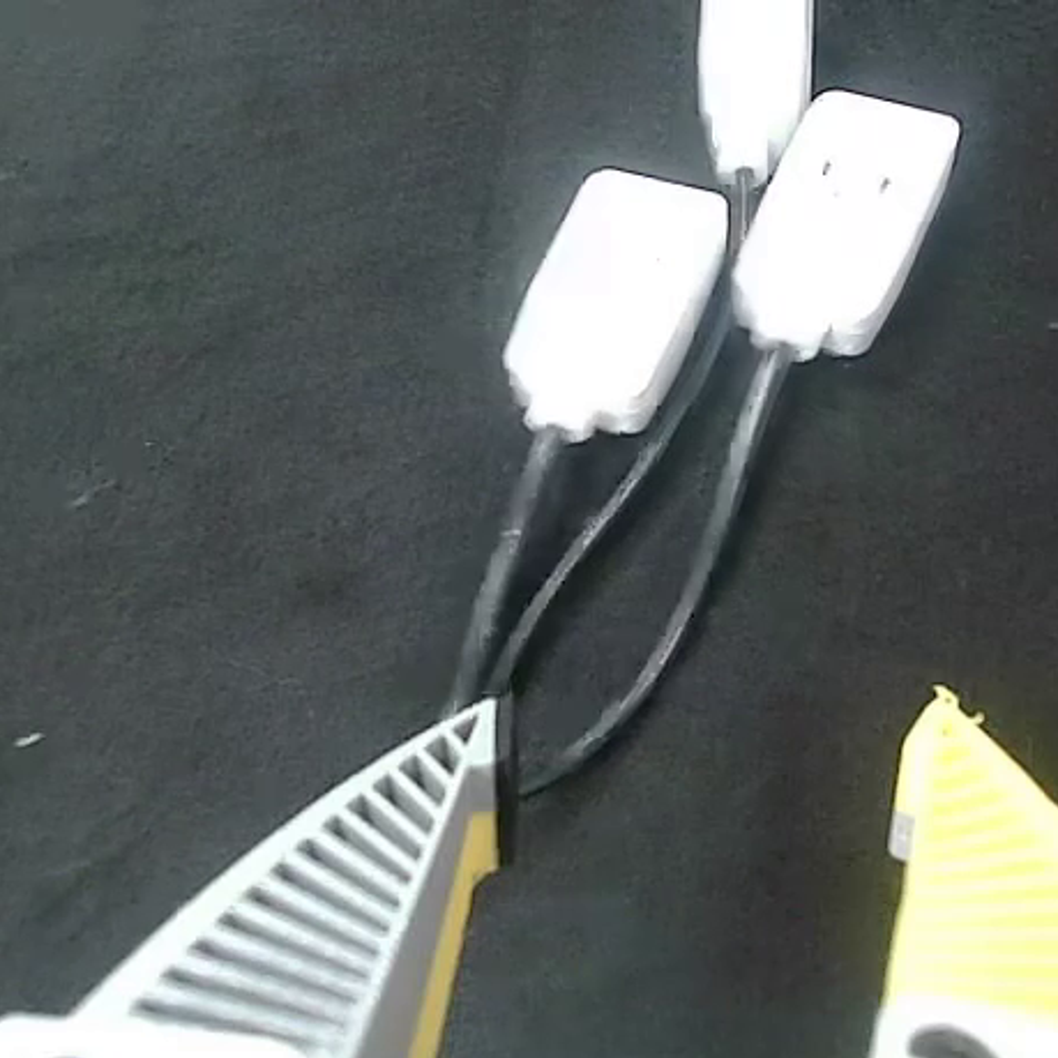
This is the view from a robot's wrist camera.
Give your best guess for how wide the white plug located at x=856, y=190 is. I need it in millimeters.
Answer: It measures about 31 millimeters.
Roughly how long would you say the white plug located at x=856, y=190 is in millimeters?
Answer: It's about 53 millimeters long.
